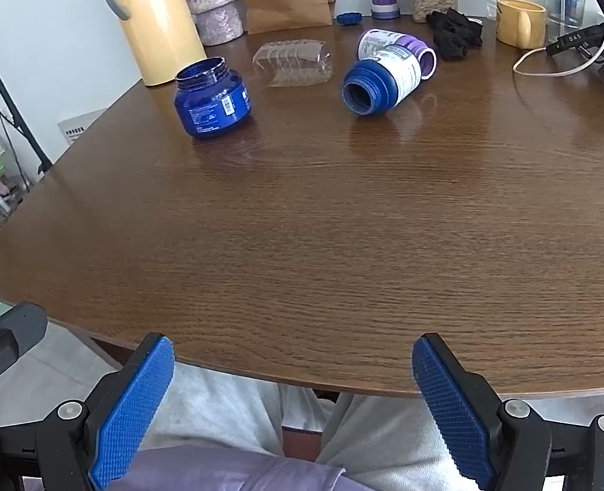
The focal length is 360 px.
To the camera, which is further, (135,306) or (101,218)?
(101,218)

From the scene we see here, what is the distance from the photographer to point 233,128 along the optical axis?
41.6 centimetres

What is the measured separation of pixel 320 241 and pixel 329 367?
101 millimetres

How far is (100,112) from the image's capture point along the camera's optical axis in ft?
3.586

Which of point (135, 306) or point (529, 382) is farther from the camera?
point (135, 306)

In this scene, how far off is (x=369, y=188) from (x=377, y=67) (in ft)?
0.459

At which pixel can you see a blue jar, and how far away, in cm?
(212, 96), 36.8 cm

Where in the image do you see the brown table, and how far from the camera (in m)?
(356,222), 0.275 m

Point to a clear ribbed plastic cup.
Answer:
(293, 62)

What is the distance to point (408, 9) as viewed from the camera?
653mm

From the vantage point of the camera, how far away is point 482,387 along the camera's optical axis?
0.079m

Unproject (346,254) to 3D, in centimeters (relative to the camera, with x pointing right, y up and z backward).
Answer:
(3.2, -0.6, -25.7)

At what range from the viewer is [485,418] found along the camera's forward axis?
68mm

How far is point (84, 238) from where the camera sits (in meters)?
0.339

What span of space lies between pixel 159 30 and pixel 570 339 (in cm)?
72.8

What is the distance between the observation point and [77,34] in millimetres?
842

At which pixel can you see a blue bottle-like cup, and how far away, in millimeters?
(380,84), 330 millimeters

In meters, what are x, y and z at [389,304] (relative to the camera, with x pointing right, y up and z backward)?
(0.056, -0.038, -0.224)

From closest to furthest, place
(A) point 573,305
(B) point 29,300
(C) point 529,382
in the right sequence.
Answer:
1. (C) point 529,382
2. (A) point 573,305
3. (B) point 29,300

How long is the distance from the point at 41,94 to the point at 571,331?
165.0 centimetres

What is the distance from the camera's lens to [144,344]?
10.2 cm

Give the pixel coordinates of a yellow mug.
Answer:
(520, 17)
